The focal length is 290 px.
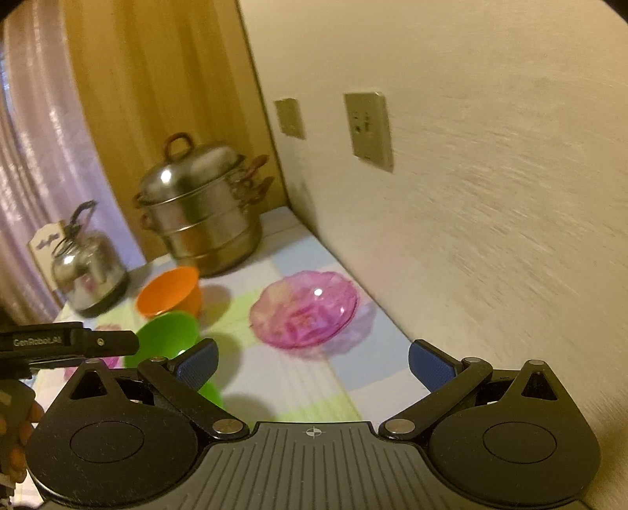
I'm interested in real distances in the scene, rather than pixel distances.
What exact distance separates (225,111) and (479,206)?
747mm

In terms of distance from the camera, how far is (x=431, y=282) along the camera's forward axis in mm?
319

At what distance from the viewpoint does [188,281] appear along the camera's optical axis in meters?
0.593

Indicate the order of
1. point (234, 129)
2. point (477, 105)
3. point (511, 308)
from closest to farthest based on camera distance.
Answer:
1. point (477, 105)
2. point (511, 308)
3. point (234, 129)

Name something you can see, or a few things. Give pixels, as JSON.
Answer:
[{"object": "pink glass plate", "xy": [304, 310]}]

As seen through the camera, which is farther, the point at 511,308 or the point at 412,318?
the point at 412,318

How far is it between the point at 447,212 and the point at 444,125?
8.0 centimetres

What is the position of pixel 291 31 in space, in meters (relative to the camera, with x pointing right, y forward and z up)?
(-0.035, 0.372, 0.404)

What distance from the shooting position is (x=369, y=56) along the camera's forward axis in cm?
24.2

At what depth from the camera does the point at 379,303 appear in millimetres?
502

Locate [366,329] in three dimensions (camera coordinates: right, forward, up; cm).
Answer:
(8.5, 45.1, -9.3)

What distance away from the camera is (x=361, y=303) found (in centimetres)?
50.1

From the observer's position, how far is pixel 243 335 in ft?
1.655

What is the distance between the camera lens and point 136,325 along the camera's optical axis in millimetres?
595

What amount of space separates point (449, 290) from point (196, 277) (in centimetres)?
47.0

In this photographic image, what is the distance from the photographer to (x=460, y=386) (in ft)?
0.236

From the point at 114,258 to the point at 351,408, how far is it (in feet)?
2.372

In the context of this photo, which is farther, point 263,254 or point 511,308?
point 263,254
